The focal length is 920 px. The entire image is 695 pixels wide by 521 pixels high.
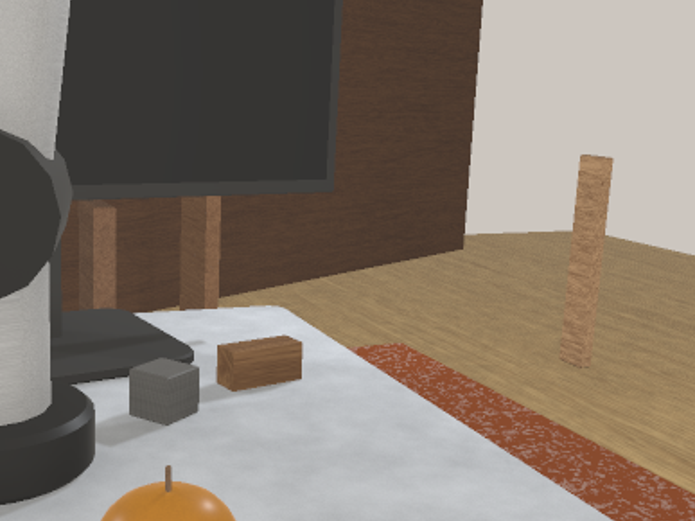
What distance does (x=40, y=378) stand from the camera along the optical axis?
0.489 metres

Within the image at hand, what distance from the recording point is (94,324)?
771 mm

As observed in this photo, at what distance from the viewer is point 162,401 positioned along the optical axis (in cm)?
57.8

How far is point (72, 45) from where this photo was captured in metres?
0.683

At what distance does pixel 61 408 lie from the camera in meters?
0.502

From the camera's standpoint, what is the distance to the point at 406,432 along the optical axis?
0.594 metres
